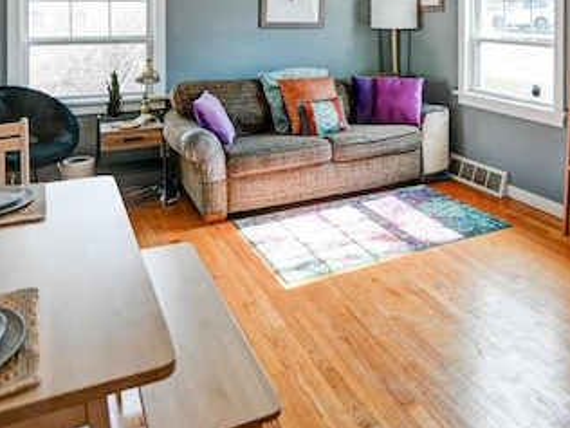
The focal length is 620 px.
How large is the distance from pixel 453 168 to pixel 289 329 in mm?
2816

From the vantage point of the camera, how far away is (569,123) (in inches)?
149

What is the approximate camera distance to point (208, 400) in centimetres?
147

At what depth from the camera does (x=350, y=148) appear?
14.8 feet

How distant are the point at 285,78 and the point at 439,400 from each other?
3.15m

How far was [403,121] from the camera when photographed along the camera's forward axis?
488 centimetres

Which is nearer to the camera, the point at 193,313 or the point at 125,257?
the point at 125,257

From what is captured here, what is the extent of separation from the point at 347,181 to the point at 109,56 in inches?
81.4

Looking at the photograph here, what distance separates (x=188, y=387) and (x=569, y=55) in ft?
11.2

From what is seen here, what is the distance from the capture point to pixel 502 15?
4431 millimetres

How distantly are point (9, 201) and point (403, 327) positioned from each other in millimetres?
1707

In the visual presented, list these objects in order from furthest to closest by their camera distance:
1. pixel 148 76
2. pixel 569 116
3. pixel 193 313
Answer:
pixel 148 76 > pixel 569 116 > pixel 193 313

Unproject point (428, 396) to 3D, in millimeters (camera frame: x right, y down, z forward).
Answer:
(527, 658, 2282)

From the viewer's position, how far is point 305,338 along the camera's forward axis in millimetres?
2734

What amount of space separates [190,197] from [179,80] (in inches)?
38.8

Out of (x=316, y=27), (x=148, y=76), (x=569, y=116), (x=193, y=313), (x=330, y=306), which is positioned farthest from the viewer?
(x=316, y=27)

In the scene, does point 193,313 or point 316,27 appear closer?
point 193,313

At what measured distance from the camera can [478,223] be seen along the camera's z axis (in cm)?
402

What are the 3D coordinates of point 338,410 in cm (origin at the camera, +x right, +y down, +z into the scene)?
(19, 68, 224)

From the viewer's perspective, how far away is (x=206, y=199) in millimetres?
4175

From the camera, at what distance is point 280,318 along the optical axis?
9.57 ft

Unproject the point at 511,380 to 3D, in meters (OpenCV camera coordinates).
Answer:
(0.87, 0.63, 2.35)

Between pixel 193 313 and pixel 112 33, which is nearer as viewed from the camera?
pixel 193 313
